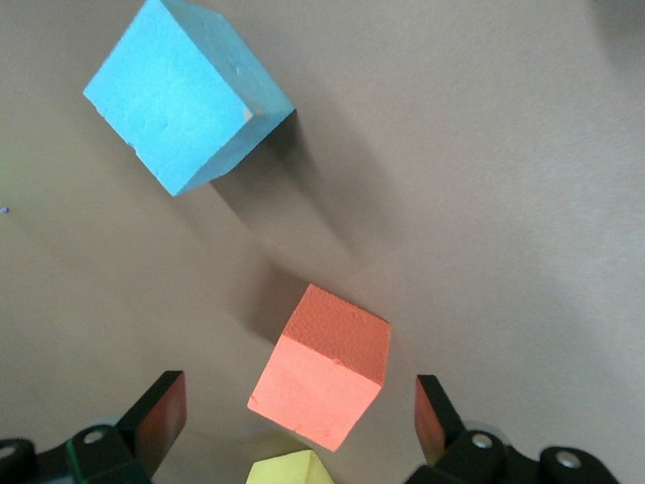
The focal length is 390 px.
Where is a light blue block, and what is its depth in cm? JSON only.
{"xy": [186, 96], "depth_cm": 16.6}
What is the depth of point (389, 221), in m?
0.227
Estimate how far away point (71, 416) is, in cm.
37.2
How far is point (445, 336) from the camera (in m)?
0.247
